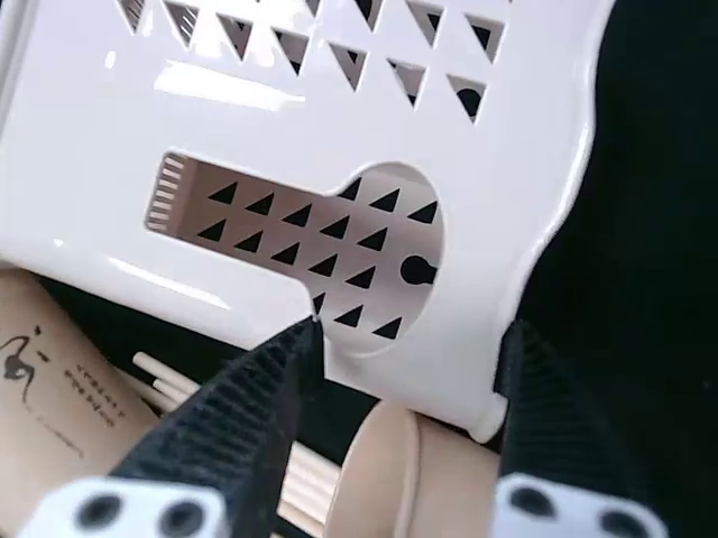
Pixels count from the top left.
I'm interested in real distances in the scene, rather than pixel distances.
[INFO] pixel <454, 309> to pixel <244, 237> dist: 10.2 cm
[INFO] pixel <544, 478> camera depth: 8.0 cm
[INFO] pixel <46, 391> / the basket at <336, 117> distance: 12.3 cm
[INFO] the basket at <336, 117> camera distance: 13.9 cm
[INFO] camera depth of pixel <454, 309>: 13.7 cm
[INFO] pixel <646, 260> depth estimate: 18.9 cm
